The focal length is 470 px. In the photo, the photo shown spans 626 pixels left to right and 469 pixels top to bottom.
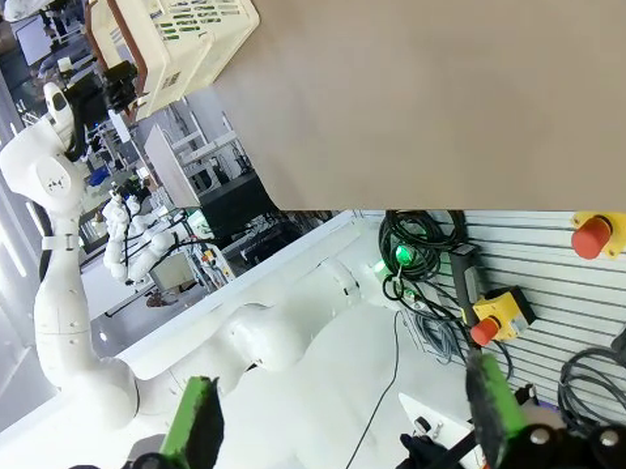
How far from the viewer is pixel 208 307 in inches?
78.43

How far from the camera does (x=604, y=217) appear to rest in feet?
1.513

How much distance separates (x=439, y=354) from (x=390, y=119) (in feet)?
2.481

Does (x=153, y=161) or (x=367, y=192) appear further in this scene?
(x=153, y=161)

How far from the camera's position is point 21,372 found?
10.630ft

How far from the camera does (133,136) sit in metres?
5.759

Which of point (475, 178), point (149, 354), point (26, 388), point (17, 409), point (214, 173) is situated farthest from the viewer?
point (214, 173)

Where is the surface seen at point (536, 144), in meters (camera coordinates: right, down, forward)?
(0.206, -0.085, 0.400)

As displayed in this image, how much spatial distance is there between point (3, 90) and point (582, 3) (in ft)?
27.037

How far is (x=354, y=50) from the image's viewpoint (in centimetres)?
55.2

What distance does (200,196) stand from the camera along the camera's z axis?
3.223 meters

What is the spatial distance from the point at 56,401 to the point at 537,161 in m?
2.162

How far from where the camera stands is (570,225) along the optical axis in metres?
0.585

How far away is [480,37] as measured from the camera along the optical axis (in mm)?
386

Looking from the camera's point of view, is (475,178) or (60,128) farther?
(60,128)

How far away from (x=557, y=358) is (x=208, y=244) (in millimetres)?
2718

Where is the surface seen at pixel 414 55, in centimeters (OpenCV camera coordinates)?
(10.6, -19.2, 47.2)

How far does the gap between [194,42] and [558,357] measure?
80.1 cm

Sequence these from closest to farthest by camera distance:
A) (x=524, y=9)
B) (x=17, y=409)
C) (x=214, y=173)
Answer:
(x=524, y=9), (x=17, y=409), (x=214, y=173)

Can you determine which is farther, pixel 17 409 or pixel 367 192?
pixel 17 409

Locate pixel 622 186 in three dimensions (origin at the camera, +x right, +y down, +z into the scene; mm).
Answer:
(261, -43, 338)

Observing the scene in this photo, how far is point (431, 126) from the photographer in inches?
20.26

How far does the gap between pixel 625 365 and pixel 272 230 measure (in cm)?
354.7
